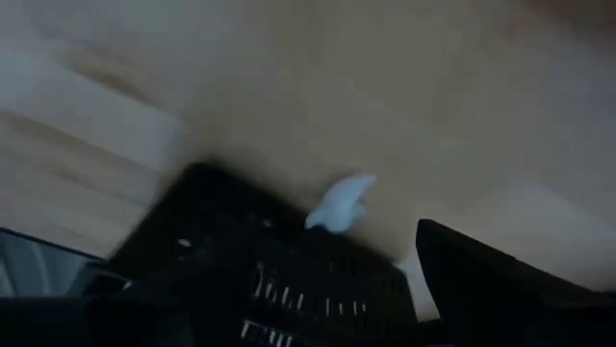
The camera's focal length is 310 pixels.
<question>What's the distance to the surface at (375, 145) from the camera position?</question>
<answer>approx. 10.4 centimetres</answer>
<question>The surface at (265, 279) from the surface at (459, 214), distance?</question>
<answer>approx. 8.1 centimetres</answer>
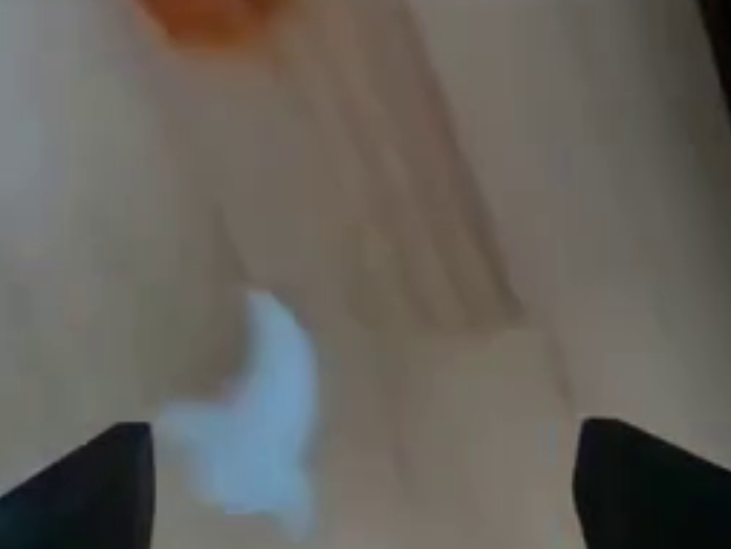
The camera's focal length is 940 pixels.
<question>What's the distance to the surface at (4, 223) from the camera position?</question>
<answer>approx. 13.8 centimetres</answer>
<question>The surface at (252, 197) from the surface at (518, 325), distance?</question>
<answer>approx. 4.6 centimetres</answer>
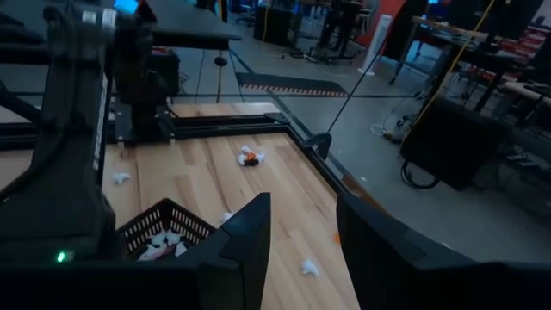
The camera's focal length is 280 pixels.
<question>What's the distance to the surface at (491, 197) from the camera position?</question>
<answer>approx. 230.9 centimetres</answer>
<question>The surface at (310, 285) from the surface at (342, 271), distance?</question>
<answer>approx. 6.6 centimetres</answer>
